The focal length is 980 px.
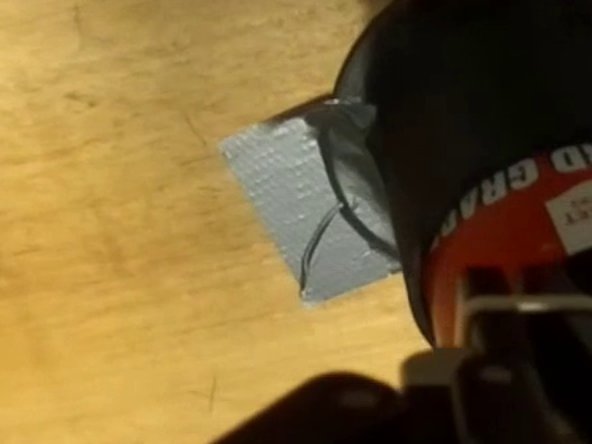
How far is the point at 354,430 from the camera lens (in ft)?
0.38

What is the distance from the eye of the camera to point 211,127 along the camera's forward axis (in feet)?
0.92

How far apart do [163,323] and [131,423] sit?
4.9cm

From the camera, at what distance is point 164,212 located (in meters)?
0.30

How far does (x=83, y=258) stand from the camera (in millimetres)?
305

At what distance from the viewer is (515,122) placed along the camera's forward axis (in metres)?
0.22

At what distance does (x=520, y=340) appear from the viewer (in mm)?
139

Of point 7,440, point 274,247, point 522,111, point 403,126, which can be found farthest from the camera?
point 7,440

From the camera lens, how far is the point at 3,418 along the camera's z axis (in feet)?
1.13

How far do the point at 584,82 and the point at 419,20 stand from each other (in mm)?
50

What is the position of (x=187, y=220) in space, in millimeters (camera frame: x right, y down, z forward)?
(-33, -1, 298)

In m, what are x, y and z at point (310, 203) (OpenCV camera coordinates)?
(0.004, -0.006, 0.296)

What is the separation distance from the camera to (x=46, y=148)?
0.28m

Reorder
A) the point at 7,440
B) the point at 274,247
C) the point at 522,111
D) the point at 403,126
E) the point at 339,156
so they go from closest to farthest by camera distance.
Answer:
1. the point at 522,111
2. the point at 403,126
3. the point at 339,156
4. the point at 274,247
5. the point at 7,440

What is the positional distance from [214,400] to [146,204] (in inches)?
3.38

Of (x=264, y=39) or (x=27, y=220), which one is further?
(x=27, y=220)

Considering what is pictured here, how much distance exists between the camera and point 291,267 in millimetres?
310

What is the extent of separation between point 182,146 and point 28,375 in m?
0.10

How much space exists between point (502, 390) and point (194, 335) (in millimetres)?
213

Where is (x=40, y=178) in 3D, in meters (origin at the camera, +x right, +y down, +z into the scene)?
(-0.074, -0.013, 0.287)

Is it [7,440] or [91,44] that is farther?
[7,440]

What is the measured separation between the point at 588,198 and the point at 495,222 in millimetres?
19
